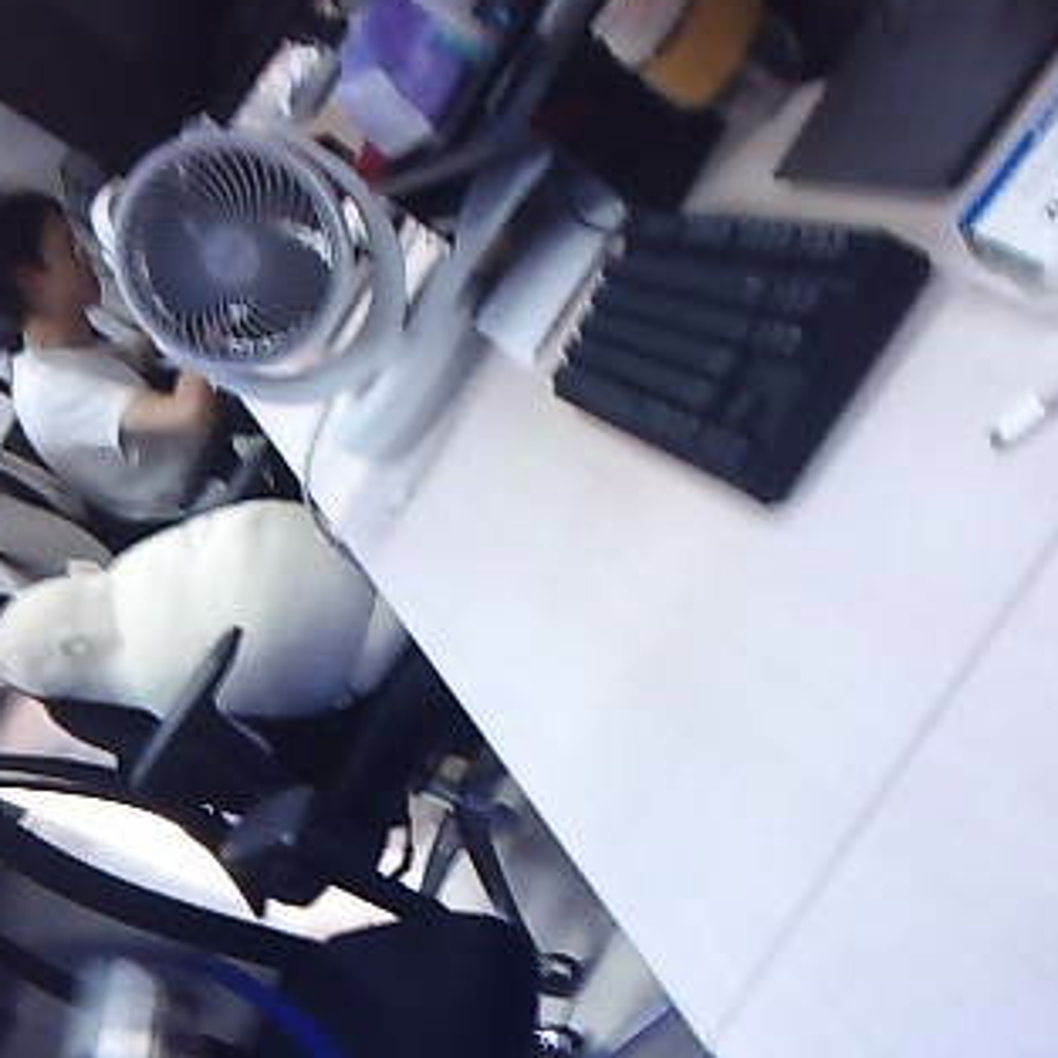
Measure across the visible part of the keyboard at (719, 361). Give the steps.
Real size ≈ 12.9 cm
Edge pixels: (673, 453), (790, 224)
Apparent size = √((790 - 673)² + (453 - 224)²) = 257 px
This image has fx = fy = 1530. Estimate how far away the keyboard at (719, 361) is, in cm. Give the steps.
Distance from the camera = focal length × real size / apparent size = 1530 × 12.9 / 257 = 76.8 cm
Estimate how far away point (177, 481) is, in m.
3.015
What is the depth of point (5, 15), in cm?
296.5
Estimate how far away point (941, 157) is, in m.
0.755
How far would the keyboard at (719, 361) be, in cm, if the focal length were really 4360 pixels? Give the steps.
Distance from the camera = focal length × real size / apparent size = 4360 × 12.9 / 257 = 218.8 cm
